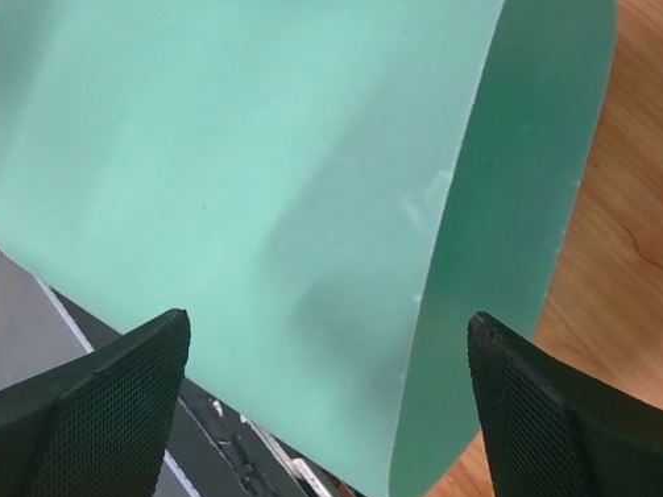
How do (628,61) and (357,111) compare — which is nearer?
(357,111)

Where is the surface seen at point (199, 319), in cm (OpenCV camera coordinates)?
(-4.2, 2.3, 18.3)

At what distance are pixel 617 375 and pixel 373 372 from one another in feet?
0.754

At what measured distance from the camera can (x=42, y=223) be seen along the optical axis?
0.774 ft

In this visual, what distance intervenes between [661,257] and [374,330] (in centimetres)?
22.5

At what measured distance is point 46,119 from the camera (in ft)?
0.734

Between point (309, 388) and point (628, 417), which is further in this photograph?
point (309, 388)

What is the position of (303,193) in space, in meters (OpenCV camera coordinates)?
(-0.007, -0.015, 0.154)

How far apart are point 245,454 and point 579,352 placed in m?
0.281

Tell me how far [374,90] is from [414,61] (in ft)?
0.039

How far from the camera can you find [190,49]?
0.177 m

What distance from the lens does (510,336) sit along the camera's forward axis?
0.121 meters

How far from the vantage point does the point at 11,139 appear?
24.1 centimetres

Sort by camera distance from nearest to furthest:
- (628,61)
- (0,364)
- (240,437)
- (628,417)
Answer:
1. (628,417)
2. (628,61)
3. (240,437)
4. (0,364)

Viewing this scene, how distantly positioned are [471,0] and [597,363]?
0.258 metres

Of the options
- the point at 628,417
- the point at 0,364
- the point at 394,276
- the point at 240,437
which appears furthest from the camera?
the point at 0,364

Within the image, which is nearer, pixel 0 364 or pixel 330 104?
pixel 330 104

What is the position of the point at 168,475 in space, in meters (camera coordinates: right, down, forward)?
(-0.149, 0.207, 0.521)

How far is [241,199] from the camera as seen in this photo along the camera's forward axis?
0.166 meters

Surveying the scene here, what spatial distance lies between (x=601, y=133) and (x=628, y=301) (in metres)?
0.094

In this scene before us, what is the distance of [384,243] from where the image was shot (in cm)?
14.2

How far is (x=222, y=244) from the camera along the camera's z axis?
0.172m

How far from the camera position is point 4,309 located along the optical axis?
0.615 m
